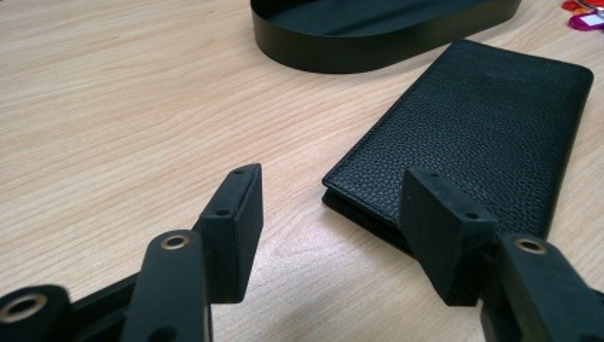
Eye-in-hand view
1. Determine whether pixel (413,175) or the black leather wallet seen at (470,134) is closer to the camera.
pixel (413,175)
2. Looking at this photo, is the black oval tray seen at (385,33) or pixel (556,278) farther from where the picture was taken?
the black oval tray seen at (385,33)
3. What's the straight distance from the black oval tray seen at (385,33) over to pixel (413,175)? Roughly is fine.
173 mm
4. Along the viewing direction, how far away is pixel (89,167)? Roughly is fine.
183 mm
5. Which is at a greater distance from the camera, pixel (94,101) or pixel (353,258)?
pixel (94,101)
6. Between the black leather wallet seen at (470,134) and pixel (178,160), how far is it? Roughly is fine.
172 mm
